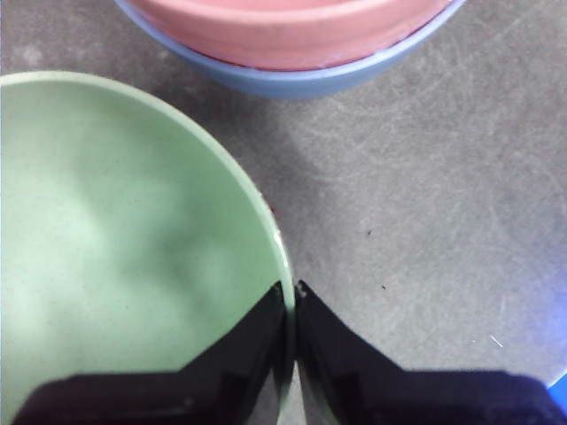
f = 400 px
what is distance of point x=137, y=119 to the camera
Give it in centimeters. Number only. 13.3
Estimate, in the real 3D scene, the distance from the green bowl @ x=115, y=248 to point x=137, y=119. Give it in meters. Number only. 0.065
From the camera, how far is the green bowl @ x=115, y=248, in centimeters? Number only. 17.2
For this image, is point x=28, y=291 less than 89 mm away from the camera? No.
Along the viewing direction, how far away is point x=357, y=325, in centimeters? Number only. 19.8
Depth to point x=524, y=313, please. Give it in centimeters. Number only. 19.5
